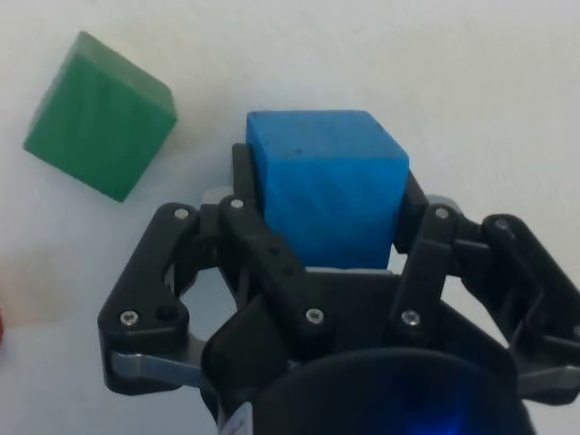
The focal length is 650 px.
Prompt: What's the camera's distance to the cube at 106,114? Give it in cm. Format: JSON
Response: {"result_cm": 28.0}

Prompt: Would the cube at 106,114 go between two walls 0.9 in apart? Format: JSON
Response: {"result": false}

